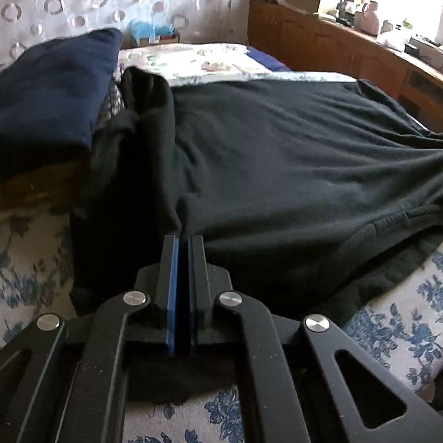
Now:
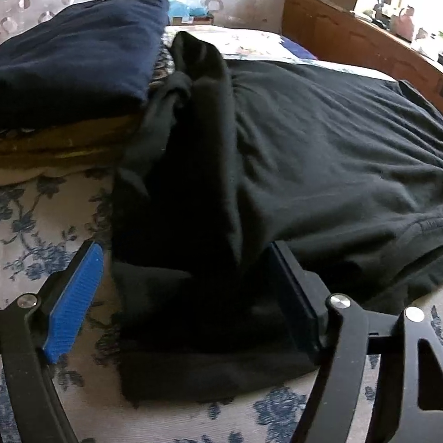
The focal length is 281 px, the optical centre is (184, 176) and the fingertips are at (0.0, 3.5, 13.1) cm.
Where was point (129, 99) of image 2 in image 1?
[77, 146]
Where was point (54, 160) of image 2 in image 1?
[22, 202]
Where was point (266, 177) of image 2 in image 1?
[208, 198]
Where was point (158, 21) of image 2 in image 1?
[109, 59]
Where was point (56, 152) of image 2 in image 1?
[23, 195]
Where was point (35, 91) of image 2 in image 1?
out of view
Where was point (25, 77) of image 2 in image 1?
out of view
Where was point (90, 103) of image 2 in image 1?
[45, 153]
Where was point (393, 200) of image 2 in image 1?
[343, 203]
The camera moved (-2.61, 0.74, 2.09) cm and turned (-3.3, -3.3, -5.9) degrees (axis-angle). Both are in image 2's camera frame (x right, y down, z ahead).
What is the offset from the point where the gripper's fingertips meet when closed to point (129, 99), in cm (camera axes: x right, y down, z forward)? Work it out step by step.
Same point in image 1: (77, 146)
Lens distortion: too large to triangulate
Estimated depth ≈ 15.6 cm
Right of the camera ≈ -3.1 cm
Down from the camera ≈ -4.5 cm
From the fingertips = (right, down, depth) − fingertips = (-3.1, -4.5, 15.6) − (0.0, 3.5, 13.1) = (-3.1, -8.0, 2.5) cm
Between the fingers? no
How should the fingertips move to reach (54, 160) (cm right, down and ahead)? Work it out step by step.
Same point in image 1: (22, 202)
Lens distortion: too large to triangulate
Estimated depth ≈ 16.7 cm
Right of the camera ≈ -8.4 cm
Down from the camera ≈ -1.1 cm
From the fingertips = (right, down, depth) − fingertips = (-8.4, -1.1, 16.7) − (0.0, 3.5, 13.1) = (-8.4, -4.6, 3.6) cm
Between the fingers? no
